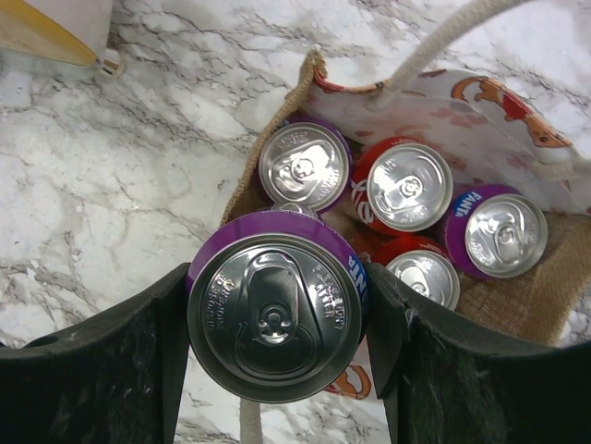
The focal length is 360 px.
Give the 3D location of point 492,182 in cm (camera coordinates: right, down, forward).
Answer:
(14.4, -3.0, 26.6)

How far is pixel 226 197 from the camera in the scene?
1.093 feet

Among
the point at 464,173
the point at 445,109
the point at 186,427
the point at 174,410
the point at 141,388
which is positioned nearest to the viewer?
the point at 141,388

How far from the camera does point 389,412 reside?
10.5 centimetres

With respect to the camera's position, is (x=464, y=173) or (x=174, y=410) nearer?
(x=174, y=410)

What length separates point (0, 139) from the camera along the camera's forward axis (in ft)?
1.043

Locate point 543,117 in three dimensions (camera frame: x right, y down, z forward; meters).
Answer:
(0.230, -0.099, 0.335)

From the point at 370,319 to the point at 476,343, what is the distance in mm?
59

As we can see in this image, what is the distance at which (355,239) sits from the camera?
1.047 feet

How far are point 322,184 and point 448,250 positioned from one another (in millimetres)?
99

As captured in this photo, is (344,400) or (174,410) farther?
(344,400)

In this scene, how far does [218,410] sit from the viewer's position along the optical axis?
14.13 inches

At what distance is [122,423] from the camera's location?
0.076 metres

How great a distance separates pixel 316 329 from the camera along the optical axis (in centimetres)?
11.4

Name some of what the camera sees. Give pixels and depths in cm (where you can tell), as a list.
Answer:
- canvas bag [260,153]
- upright purple soda can [275,317]: 11.3 cm

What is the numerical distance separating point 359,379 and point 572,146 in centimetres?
16.6

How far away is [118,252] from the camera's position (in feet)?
1.099

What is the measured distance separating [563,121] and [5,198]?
20.43 inches
